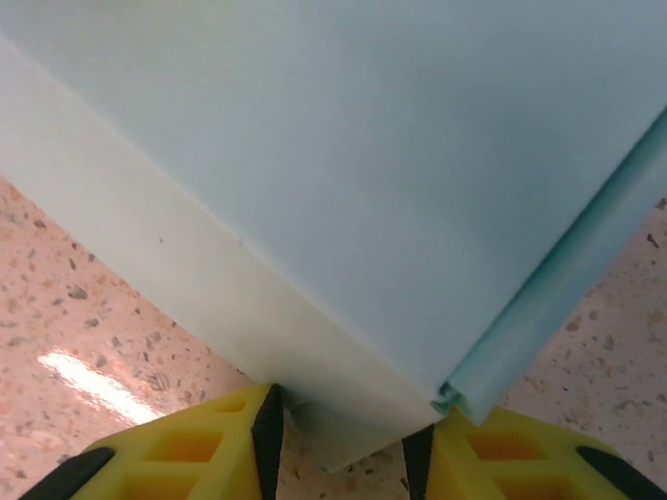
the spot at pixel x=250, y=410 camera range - 8 centimetres
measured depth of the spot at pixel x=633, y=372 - 10 centimetres
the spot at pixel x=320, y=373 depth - 7 centimetres
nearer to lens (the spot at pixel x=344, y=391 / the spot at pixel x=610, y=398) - The spot at pixel x=344, y=391
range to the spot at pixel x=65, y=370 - 10 centimetres
